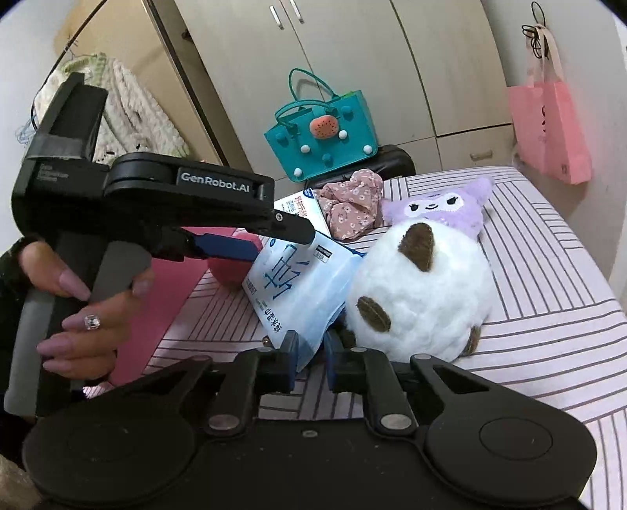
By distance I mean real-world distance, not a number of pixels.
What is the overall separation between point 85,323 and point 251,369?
9.8 centimetres

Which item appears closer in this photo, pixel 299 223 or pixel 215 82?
pixel 299 223

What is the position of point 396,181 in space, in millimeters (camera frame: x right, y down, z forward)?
(108, -114, 341)

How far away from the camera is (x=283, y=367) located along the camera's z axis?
10.2cm

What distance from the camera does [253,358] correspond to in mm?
99

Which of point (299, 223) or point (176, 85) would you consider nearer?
point (299, 223)

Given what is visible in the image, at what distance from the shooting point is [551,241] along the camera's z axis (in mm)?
169

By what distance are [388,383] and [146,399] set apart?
68 mm

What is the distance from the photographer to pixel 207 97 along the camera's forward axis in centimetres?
103.3

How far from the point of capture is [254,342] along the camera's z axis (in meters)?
0.206

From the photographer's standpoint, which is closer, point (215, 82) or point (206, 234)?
point (206, 234)

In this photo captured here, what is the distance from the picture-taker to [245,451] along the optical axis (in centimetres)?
5.2

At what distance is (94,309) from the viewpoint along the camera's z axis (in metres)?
0.120

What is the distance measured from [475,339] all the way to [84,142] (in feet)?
0.839

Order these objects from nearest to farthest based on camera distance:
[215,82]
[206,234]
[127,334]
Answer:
1. [127,334]
2. [206,234]
3. [215,82]

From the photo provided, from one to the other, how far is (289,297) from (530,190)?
10.40 inches

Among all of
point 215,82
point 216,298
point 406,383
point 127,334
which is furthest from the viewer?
point 215,82

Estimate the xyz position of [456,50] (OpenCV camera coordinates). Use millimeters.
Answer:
(494, -742, 674)

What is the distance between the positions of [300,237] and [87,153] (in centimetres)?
15.9

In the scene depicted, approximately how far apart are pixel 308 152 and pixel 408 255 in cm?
76.2

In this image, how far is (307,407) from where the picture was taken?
14.9 cm

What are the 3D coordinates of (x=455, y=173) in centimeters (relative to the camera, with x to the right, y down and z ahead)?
(17.8, -12.0, 31.0)

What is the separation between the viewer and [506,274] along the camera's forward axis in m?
0.167
